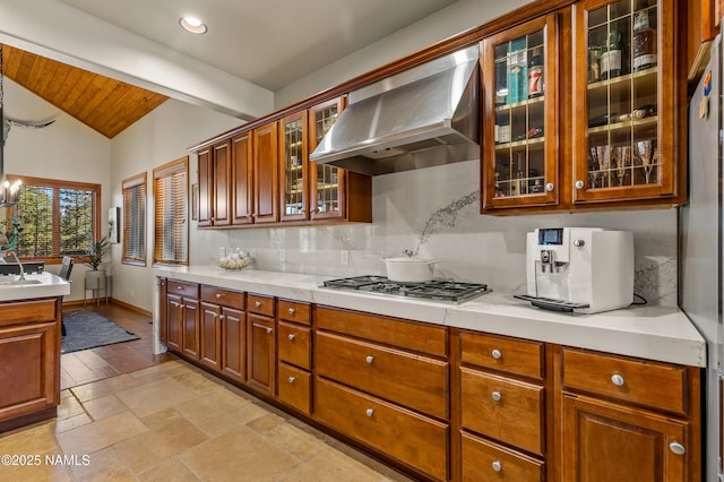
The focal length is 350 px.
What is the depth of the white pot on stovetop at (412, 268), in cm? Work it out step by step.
Opposite edges: (385, 269), (434, 269)
Real span ≈ 30.9 cm
Span in the image = 434 - 385 = 49 px
Distance = focal length × real span / span in the image = 350 × 30.9 / 49 = 220.7 cm
